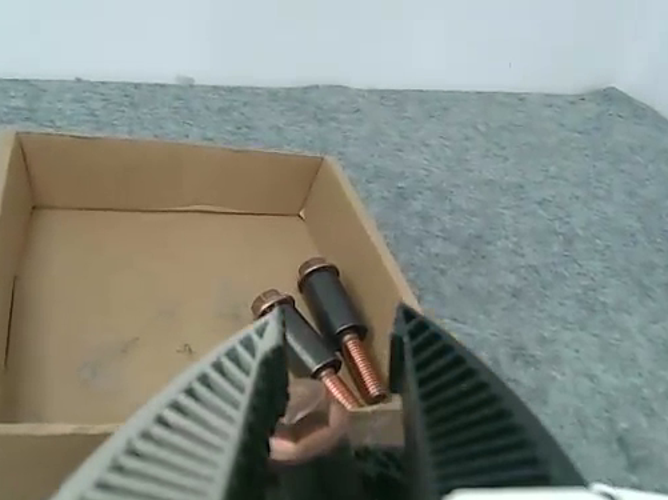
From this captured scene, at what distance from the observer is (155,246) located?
10.76 inches

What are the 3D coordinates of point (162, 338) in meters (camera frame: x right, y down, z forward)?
(-0.066, 0.034, 0.236)

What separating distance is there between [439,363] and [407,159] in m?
0.283

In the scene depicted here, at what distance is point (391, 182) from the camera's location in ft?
1.159

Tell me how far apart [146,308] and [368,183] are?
0.153 meters

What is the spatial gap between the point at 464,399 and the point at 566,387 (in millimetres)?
180

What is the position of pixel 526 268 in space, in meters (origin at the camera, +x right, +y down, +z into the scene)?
(0.101, 0.010, 0.314)

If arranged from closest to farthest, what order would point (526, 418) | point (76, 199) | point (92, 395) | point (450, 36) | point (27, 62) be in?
1. point (526, 418)
2. point (92, 395)
3. point (76, 199)
4. point (27, 62)
5. point (450, 36)

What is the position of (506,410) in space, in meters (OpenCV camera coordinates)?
(0.027, 0.025, 0.094)

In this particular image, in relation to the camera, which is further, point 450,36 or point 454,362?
point 450,36

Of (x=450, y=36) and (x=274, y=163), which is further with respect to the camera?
(x=450, y=36)

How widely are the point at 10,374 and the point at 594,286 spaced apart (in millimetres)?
270

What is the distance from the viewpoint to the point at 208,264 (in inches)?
10.64

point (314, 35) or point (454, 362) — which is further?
point (314, 35)

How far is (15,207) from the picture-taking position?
0.246 m

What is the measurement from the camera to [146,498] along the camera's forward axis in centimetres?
8.1

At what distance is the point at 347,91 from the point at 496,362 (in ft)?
0.813

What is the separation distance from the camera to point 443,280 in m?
0.294

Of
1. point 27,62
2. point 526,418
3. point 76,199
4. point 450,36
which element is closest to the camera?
point 526,418

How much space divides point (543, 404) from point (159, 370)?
15.3cm

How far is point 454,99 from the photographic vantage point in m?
0.466

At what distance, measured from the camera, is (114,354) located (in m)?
0.225

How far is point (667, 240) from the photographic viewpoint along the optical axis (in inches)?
14.45
